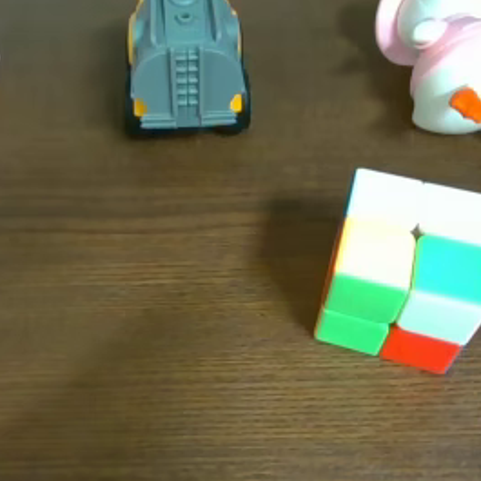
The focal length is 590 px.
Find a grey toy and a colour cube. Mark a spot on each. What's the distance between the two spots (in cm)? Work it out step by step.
Grey toy: at (189, 93), depth ≈ 26.8 cm
Colour cube: at (411, 271), depth ≈ 19.3 cm
Difference across the image ≈ 10.1 cm
Depth difference = 26.8 − 19.3 = 7.5 cm
Total distance = √(difference across the image² + depth difference²) = √(10.1² + 7.5²) = 12.6 cm
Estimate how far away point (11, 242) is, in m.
0.269
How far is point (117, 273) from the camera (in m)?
0.257
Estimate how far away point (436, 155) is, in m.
0.296
